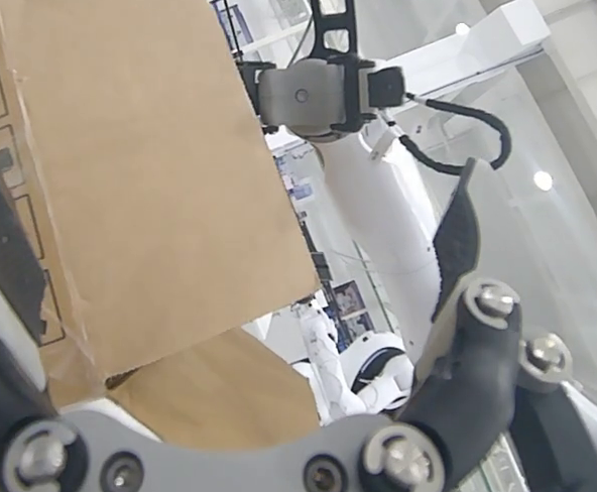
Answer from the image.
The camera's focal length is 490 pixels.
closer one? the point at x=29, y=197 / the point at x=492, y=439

The point at x=492, y=439

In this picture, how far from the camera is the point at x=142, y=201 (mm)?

251 millimeters

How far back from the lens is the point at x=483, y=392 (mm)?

79 millimeters

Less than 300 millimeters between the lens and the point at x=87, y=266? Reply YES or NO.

YES

